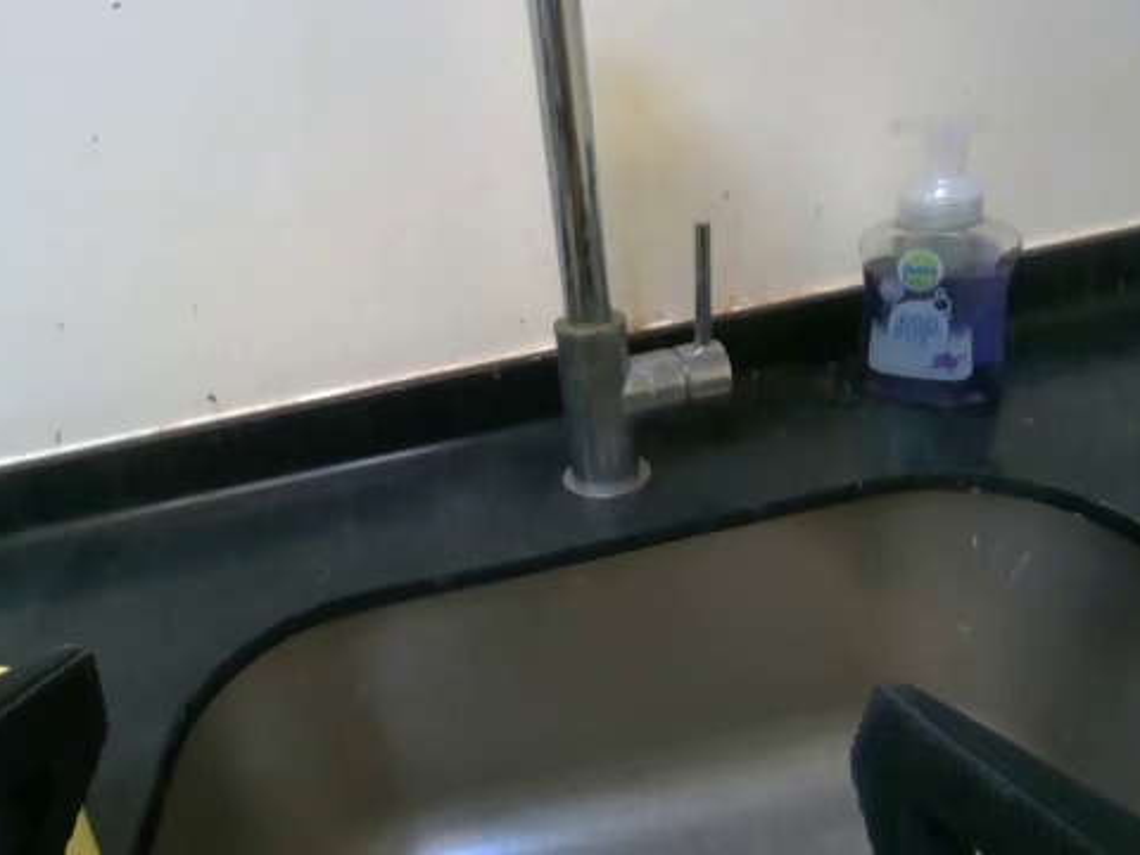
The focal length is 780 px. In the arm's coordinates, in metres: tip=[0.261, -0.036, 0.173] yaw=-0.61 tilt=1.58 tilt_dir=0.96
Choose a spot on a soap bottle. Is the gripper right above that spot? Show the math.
Soap bottle: at (941, 300)
Where the gripper would land: below the image
Error right in the image: about 0.235 m
Error up in the image: about 0.351 m
Image right, in the arm's axes = (cos(yaw), sin(yaw)) = (cos(-0.61), sin(-0.61)) = (0.820, -0.573)
Image up, in the arm's axes = (-sin(yaw), cos(yaw)) = (0.573, 0.820)
Move = error right * image right + error up * image up = 0.235 * (0.820, -0.573) + 0.351 * (0.573, 0.820) = (0.394, 0.153) m
Target = tip + move = (0.261, -0.036) + (0.394, 0.153) = (0.655, 0.117) m
Distance to move = sqrt(0.394^2 + 0.153^2) = 0.423 m
Lined up (within 0.02 m)? 0.423 >= 0.02, so no
